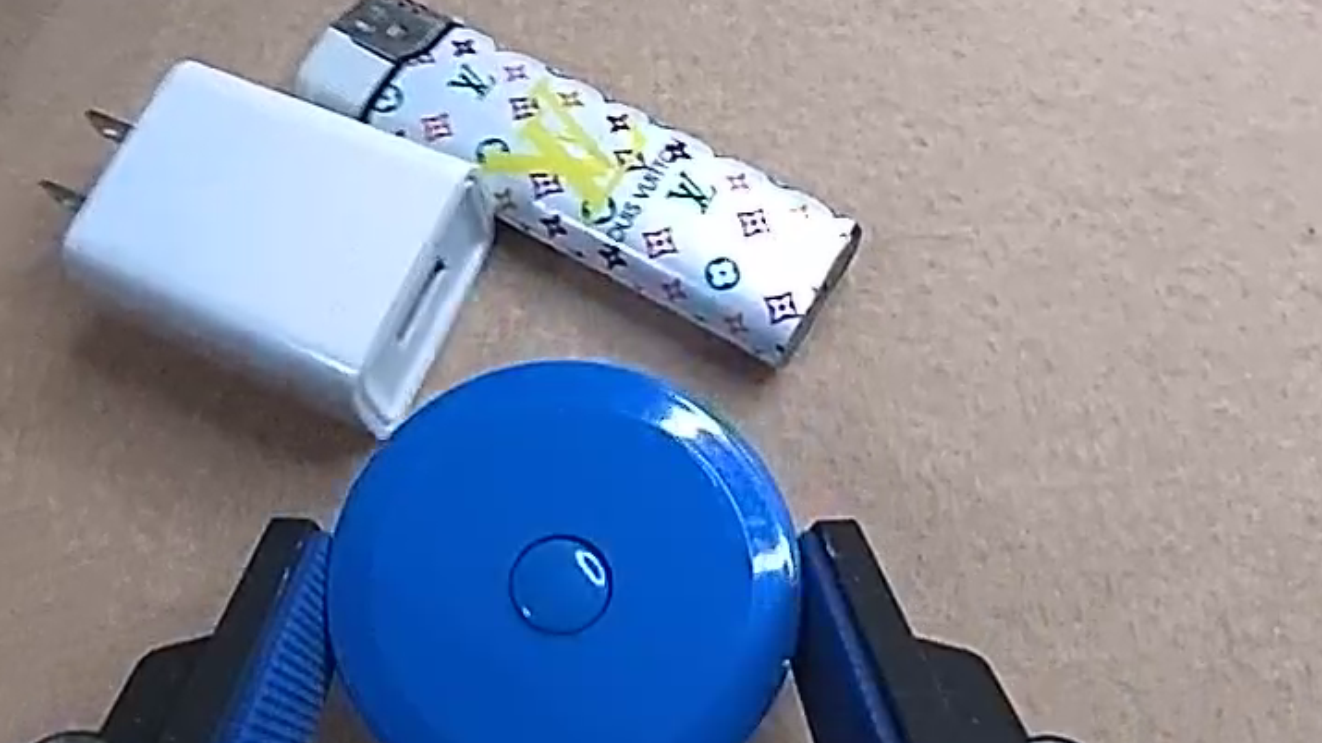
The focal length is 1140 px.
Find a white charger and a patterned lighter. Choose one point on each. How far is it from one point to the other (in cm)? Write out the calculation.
White charger: pixel (259, 226), depth ≈ 13.9 cm
Patterned lighter: pixel (640, 200), depth ≈ 15.0 cm
Gap in the image plane ≈ 4.8 cm
Depth gap = 15.0 − 13.9 = 1.1 cm
Straight-line distance = √(gap in the image plane² + depth gap²) = √(4.8² + 1.1²) = 4.9 cm
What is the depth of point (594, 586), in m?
0.110
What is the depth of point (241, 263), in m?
0.137
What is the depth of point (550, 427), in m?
0.117
